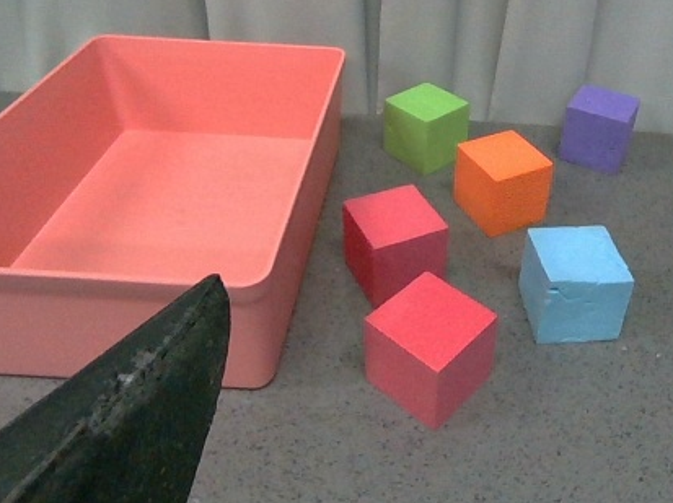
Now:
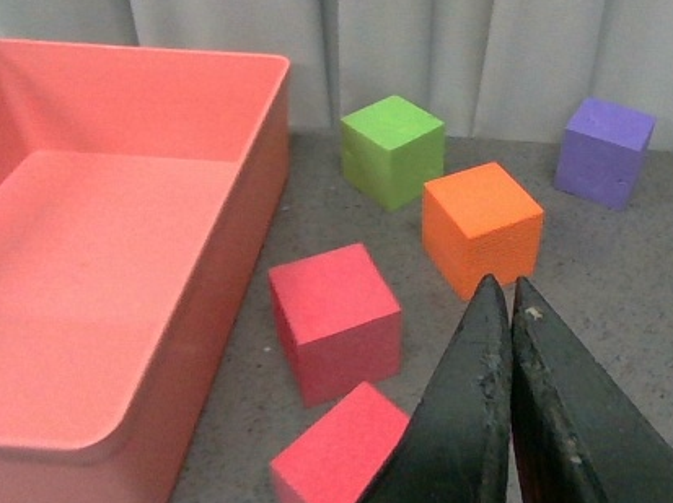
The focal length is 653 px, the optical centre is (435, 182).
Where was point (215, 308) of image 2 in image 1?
[305, 229]
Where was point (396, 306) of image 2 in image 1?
[446, 225]
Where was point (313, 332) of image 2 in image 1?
[384, 241]
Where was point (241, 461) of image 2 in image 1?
[329, 342]
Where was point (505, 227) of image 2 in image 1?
[523, 174]
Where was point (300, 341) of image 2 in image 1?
[375, 246]
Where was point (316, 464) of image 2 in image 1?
[399, 319]
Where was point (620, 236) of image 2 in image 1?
[613, 193]
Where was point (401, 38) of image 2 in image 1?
[431, 35]
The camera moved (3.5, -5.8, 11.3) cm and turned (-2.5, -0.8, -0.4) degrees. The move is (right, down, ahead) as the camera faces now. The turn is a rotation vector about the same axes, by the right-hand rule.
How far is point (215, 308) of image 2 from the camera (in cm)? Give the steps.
Same point in image 1: (305, 229)
Lens distortion: small
Without the rotation = (305, 229) rotated by (2.5, 0.8, 0.4) degrees = (314, 199)
Disparity in y = 199 - 308 = -109 px
Pixels from centre = 199 - 182 = 17 px
Depth = (focal length × move down - pixels from centre × move ahead) / disparity = (653 × (-5.8) - 17 × 11.3) / (-109) = (-3787.4 - 192.1) / (-109) = -3979.5 / (-109) = 36.5 cm
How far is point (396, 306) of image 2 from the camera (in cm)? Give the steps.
Same point in image 1: (446, 225)
Lens distortion: small
Without the rotation = (446, 225) rotated by (2.5, 0.8, 0.4) degrees = (455, 197)
Disparity in y = 197 - 306 = -109 px
Pixels from centre = 197 - 182 = 15 px
Depth = (focal length × move down - pixels from centre × move ahead) / disparity = (653 × (-5.8) - 15 × 11.3) / (-109) = (-3787.4 - 169.5) / (-109) = -3956.9 / (-109) = 36.3 cm
